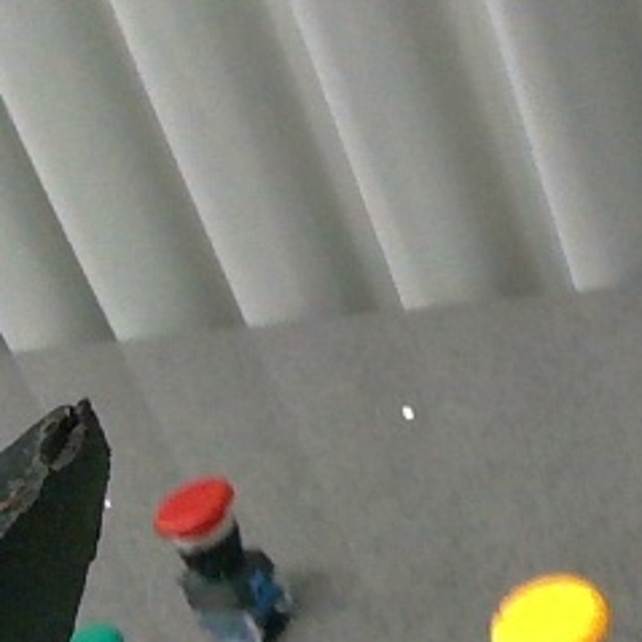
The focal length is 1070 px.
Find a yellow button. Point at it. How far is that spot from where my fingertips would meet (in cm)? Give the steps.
Where the fingertips would meet: at (501, 430), depth ≈ 10.0 cm
Yellow button: at (552, 621), depth ≈ 33.0 cm
Forward = object depth - fingertip depth = 33.0 - 10.0 = 23.0 cm
Right of the fingertips ≈ 3.4 cm
Down from the fingertips ≈ 11.1 cm
Straight-line distance = √(forward² + right² + down²) = √(23.0² + 3.4² + 11.1²) = 25.8 cm
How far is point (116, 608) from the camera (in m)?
0.545
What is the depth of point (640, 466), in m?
0.508
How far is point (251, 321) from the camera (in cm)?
88.1
